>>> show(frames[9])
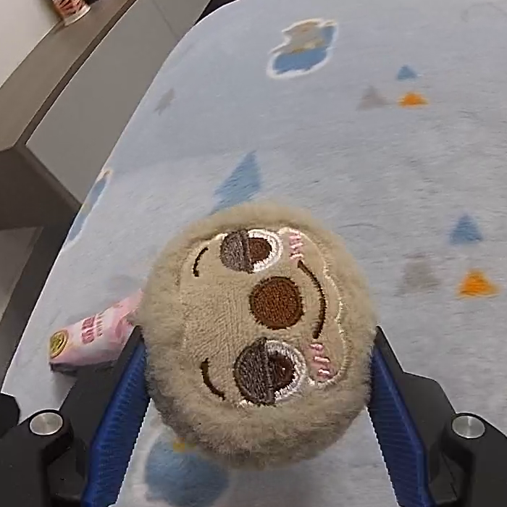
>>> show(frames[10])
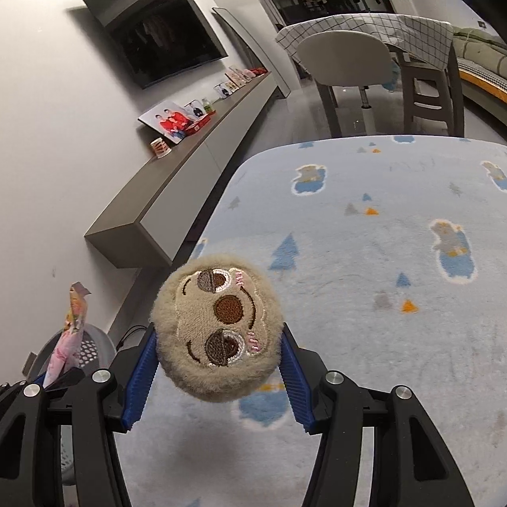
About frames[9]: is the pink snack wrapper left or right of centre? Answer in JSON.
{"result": "left"}
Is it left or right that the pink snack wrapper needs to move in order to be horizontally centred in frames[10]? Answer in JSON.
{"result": "right"}
